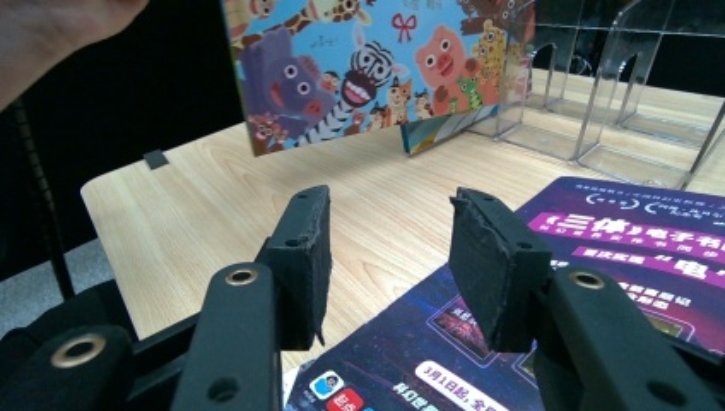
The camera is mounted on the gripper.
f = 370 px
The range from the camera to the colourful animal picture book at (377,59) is 0.314 m.
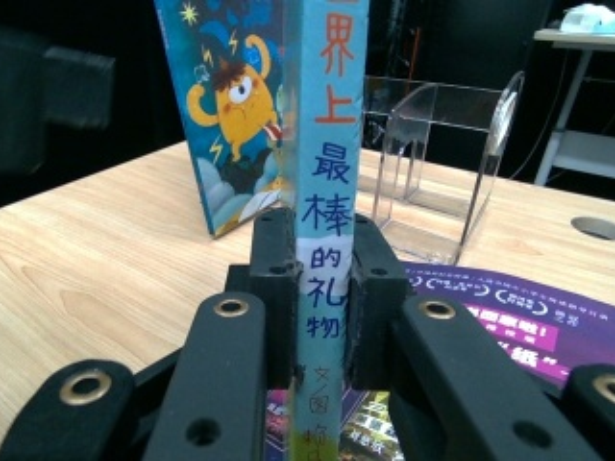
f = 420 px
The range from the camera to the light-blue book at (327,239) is 0.067 m.
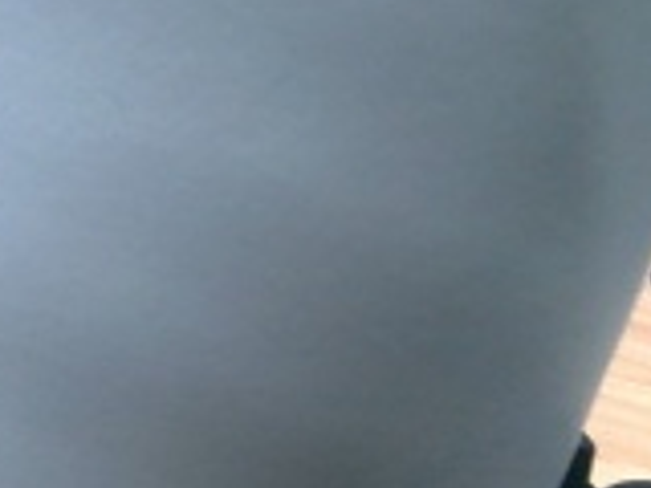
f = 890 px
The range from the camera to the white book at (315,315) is 0.053 m.
